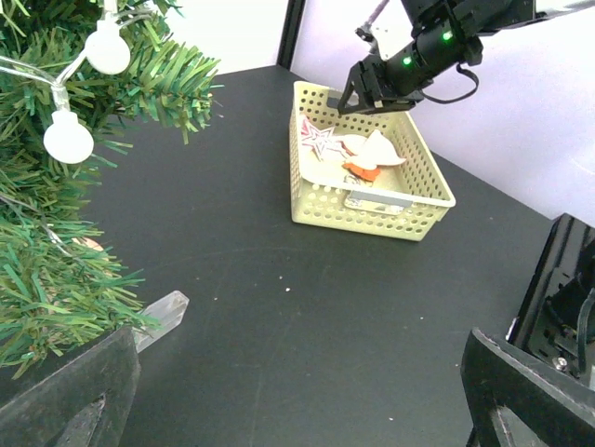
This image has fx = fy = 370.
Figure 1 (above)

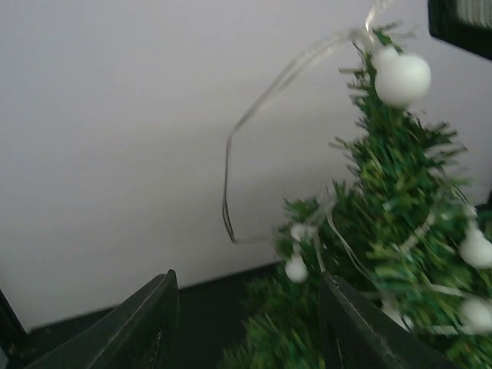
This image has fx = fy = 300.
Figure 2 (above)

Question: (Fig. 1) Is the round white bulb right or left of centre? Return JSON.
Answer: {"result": "left"}

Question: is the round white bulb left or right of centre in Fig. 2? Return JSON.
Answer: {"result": "right"}

